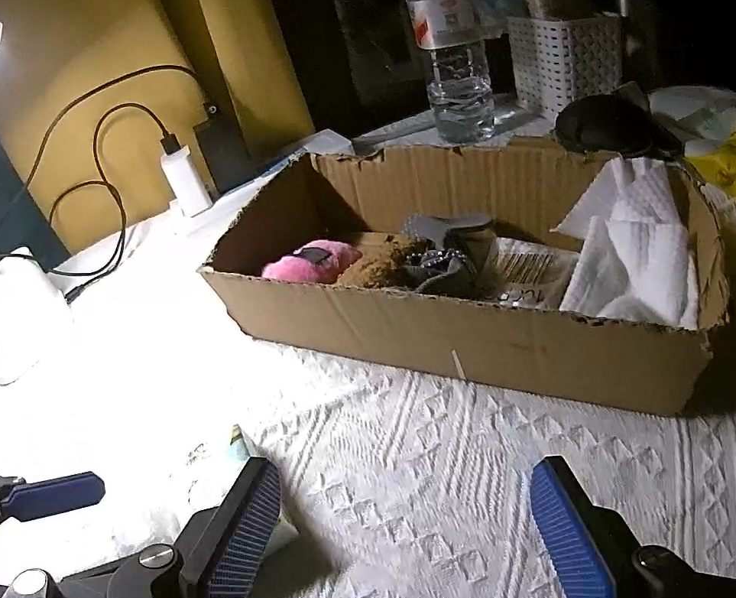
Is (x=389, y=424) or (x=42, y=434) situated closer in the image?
(x=389, y=424)

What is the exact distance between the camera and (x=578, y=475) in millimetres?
179

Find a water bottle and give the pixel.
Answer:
[451, 38]

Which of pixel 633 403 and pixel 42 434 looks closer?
pixel 633 403

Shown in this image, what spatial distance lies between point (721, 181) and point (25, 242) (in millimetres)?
650

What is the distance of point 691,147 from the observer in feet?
1.090

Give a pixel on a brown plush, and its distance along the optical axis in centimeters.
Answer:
(374, 271), 22.6 centimeters

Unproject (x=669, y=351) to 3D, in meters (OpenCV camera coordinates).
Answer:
(0.114, 0.018, 0.151)

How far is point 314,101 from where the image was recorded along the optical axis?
1.651ft

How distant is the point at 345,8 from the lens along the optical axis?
0.475 meters

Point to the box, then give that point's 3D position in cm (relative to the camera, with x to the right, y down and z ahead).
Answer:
[474, 336], at (4.5, 1.6, 19.5)

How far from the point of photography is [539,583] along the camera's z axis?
5.85 inches

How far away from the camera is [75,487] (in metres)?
0.193

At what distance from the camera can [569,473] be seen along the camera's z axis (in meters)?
0.098

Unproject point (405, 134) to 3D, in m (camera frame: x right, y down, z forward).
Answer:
(0.038, -0.180, 0.492)

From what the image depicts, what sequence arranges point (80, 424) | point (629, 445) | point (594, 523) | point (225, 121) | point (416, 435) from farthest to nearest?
point (225, 121), point (80, 424), point (416, 435), point (629, 445), point (594, 523)

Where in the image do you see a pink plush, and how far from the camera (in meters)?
(309,264), 0.271 meters

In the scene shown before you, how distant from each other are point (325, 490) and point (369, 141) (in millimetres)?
379

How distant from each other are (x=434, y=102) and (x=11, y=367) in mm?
470

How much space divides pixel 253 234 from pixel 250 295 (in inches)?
2.51

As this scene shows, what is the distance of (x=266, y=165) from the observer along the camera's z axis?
0.455 meters

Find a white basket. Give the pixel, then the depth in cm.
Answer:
[565, 53], 38.8 cm
